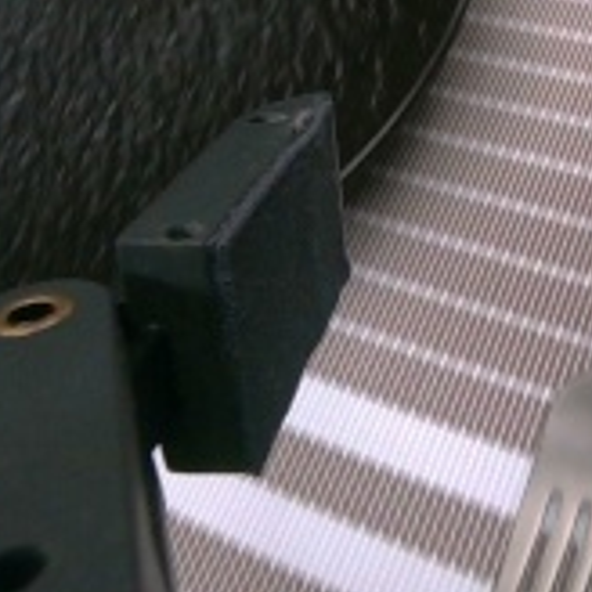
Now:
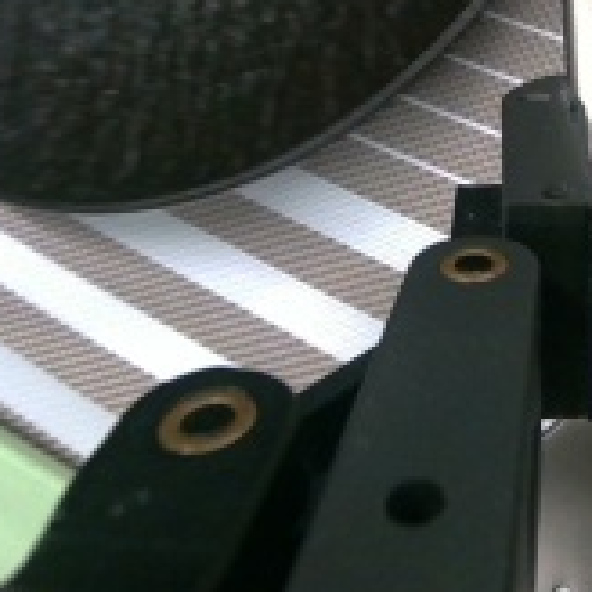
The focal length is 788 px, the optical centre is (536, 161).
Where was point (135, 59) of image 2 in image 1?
[35, 228]
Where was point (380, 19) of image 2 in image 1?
hidden
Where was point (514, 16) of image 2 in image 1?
[414, 173]
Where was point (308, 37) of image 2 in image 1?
hidden
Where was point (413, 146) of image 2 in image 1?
hidden
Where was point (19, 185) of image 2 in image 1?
out of view
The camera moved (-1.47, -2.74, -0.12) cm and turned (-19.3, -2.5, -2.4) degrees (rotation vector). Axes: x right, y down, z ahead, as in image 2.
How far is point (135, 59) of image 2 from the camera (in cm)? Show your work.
Match in image 1: (35, 228)
Lens distortion: small
Corrected for the turn = (35, 228) rotated by (19.3, 2.5, 2.4) degrees = (70, -61)
Parallax in y = -61 − 59 = -120 px
Pixels from centre = -61 − 161 = -222 px
Depth = (focal length × move down − pixels from centre × move ahead) / parallax = (788 × (-2.74) − (-222) × (-0.12)) / (-120) = (-2159.12 − 26.64) / (-120) = -2185.76 / (-120) = 18.2 cm
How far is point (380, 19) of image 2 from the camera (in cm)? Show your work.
Match in image 1: hidden, so can't triangulate
Depth by eye ≈ 16.7 cm
